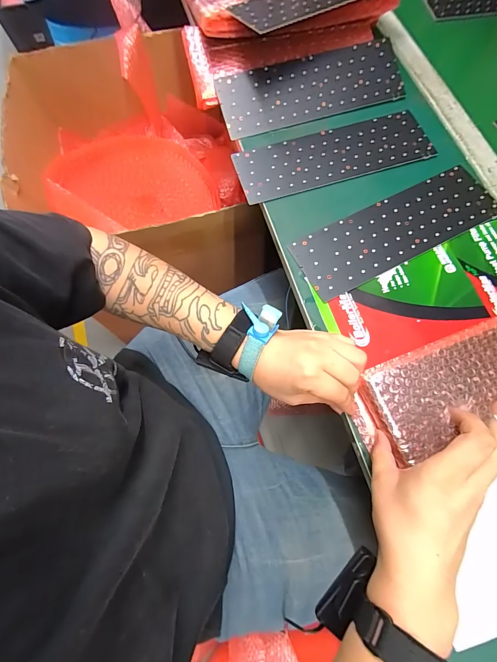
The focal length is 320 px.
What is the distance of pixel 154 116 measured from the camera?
1.030 meters

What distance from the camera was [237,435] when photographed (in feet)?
1.513

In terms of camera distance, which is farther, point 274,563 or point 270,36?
point 270,36

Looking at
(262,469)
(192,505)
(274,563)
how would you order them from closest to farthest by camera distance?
(192,505) → (274,563) → (262,469)

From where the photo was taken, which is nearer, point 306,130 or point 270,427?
point 306,130

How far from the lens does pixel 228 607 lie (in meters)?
0.378

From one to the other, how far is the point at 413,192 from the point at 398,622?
0.469 m

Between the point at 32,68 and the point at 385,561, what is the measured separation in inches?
47.20

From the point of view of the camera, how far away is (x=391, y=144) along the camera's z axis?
46.3cm

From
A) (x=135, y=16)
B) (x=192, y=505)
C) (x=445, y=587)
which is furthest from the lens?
(x=135, y=16)

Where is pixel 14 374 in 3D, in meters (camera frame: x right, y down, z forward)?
(-0.144, 0.027, 0.198)

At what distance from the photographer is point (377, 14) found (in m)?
0.493

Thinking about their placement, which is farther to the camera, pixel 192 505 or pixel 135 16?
pixel 135 16

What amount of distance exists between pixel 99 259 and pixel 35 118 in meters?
0.904

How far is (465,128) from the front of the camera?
0.479 metres

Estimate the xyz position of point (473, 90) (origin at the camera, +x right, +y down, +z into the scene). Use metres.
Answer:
(0.762, -0.812, 1.067)

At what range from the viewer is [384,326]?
370 mm

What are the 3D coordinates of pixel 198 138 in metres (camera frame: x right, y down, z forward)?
(-0.160, -0.625, 1.057)

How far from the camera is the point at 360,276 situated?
1.285 ft

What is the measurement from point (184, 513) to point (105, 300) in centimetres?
23.0

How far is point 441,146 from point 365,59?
18.3cm

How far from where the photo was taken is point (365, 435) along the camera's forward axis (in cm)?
32.6

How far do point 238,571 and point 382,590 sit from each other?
0.210 meters
